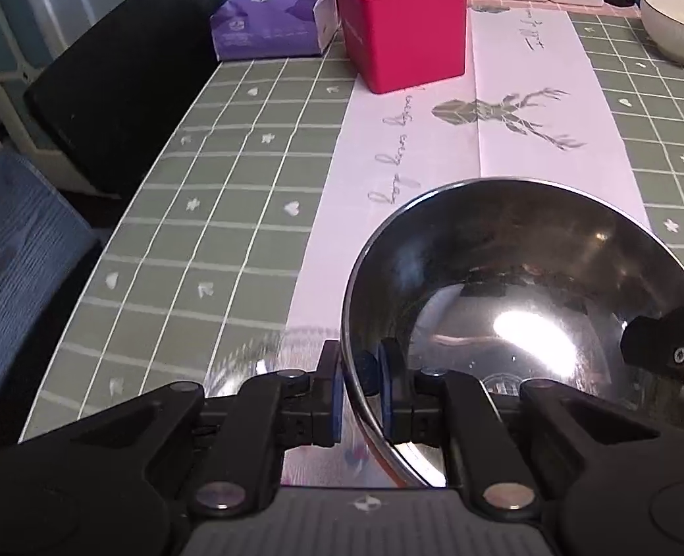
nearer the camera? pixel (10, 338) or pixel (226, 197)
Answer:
Pixel (10, 338).
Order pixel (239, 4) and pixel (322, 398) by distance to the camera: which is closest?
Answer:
Pixel (322, 398).
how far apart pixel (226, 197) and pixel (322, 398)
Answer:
Approximately 37.2cm.
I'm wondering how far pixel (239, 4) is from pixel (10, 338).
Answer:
Approximately 47.9cm.
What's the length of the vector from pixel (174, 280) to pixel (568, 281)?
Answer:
Approximately 31.6cm.
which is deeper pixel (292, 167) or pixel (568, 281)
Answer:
Pixel (292, 167).
